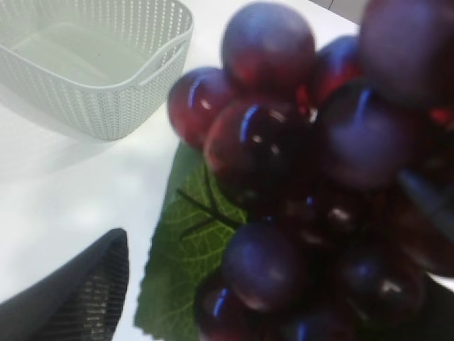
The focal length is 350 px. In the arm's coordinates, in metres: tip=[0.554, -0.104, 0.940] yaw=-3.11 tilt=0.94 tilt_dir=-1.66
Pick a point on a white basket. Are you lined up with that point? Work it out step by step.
White basket: pixel (106, 79)
Where the gripper would land if it went straight down: (191, 324)
Gap right in the image: about -0.111 m
Gap up in the image: about 0.248 m
Image right, in the arm's axes = (cos(yaw), sin(yaw)) = (cos(-3.11), sin(-3.11)) = (-1.000, -0.032)
Image up, in the arm's axes = (-sin(yaw), cos(yaw)) = (0.032, -1.000)
Move = gap right * image right + gap up * image up = -0.111 * (-1.000, -0.032) + 0.248 * (0.032, -1.000) = (0.119, -0.244) m
Target = tip + move = (0.554, -0.104) + (0.119, -0.244) = (0.673, -0.348) m
Length of the move = sqrt(0.119^2 + (-0.244)^2) = 0.271 m
Lined up (within 0.02 m)? 0.271 >= 0.02, so no
